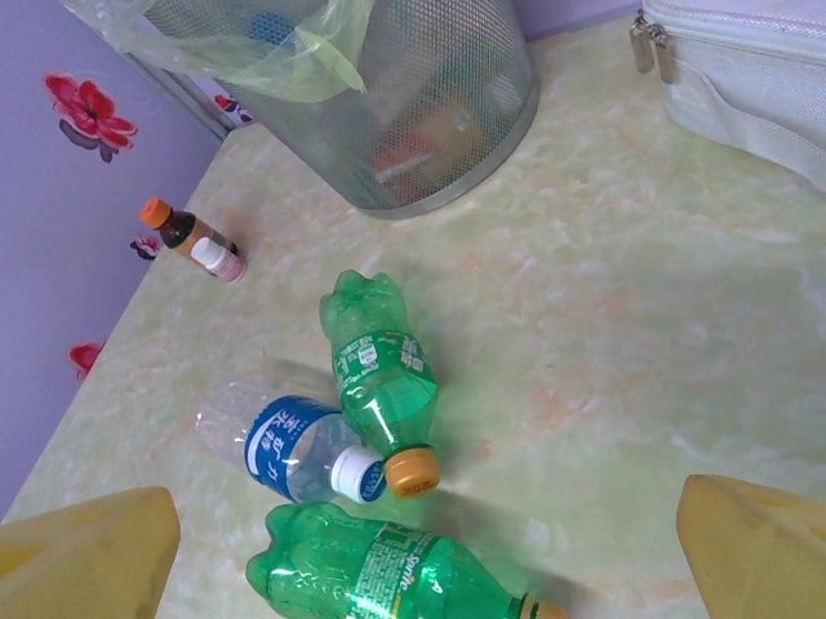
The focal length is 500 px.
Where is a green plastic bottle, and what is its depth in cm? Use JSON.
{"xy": [389, 390], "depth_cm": 29.4}
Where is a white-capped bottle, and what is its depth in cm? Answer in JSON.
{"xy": [293, 441], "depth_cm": 30.0}
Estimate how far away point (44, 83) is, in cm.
62.9
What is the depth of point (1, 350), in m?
0.604
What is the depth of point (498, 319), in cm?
34.6
